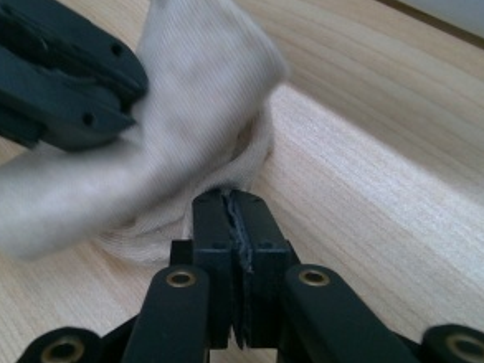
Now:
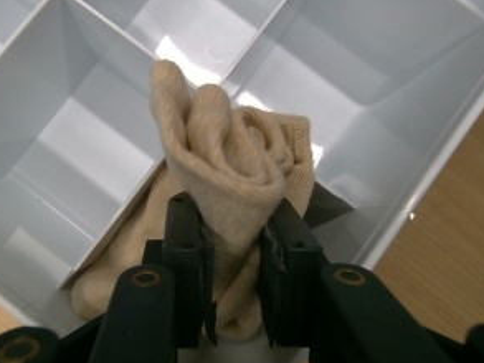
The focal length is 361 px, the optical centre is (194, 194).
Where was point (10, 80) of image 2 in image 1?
out of view
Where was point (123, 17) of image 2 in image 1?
out of view
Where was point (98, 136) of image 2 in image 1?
out of view
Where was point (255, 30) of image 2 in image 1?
out of view
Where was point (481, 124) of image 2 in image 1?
out of view
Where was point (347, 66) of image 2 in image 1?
out of view
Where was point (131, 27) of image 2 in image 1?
out of view
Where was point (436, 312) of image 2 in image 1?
out of view
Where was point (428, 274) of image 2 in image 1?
out of view
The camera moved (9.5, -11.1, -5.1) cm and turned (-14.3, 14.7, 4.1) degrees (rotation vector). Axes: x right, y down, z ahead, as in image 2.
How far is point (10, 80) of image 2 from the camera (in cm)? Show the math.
In image 1: out of view, so can't triangulate
Depth: about 12.5 cm
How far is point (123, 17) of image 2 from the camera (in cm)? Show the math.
In image 1: out of view, so can't triangulate
Depth: about 16.9 cm
